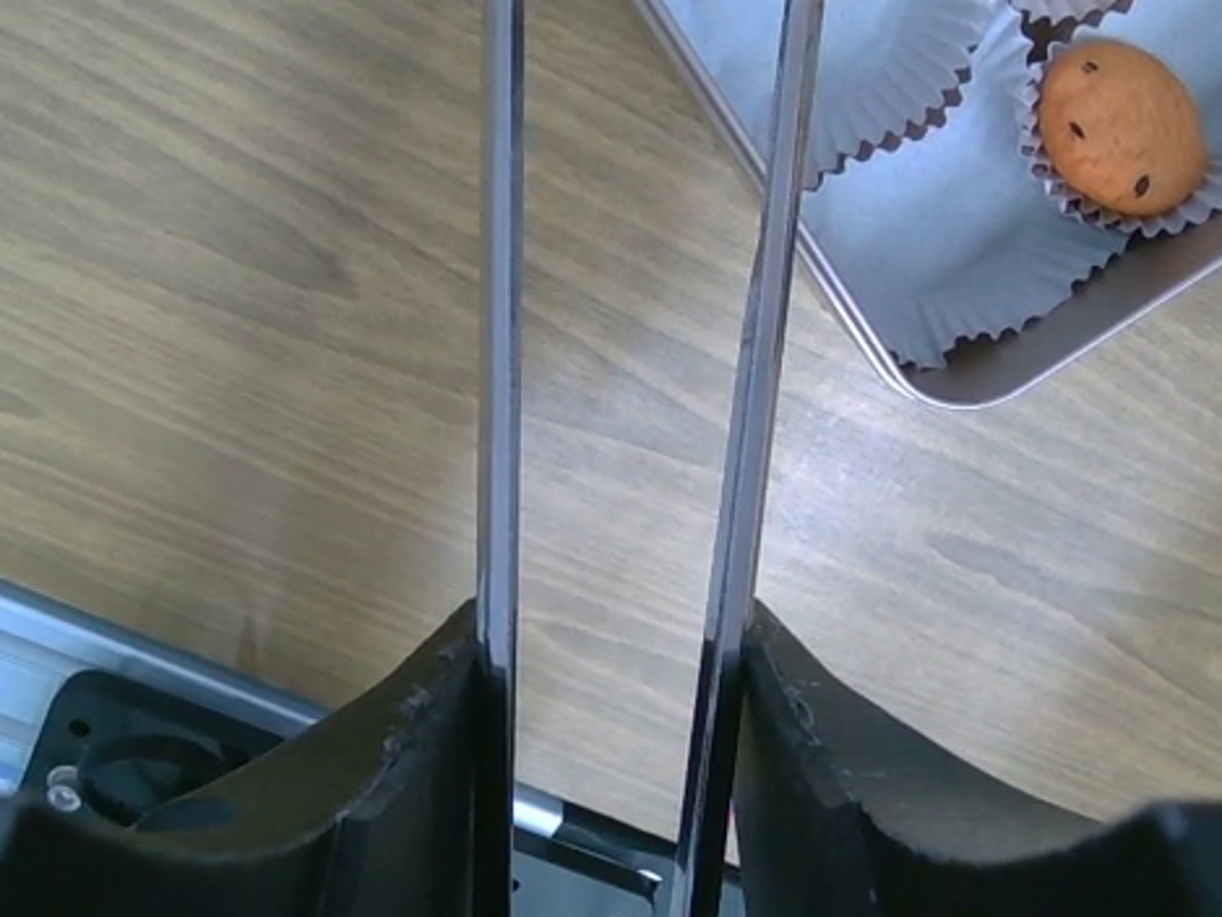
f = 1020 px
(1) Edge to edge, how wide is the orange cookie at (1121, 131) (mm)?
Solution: The orange cookie at (1121, 131): about 37 millimeters.
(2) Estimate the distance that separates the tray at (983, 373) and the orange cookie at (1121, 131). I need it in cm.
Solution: I'd say 6 centimeters.
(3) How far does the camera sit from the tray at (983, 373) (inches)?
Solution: That's 9 inches.
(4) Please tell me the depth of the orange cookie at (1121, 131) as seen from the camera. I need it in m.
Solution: Approximately 0.22 meters.
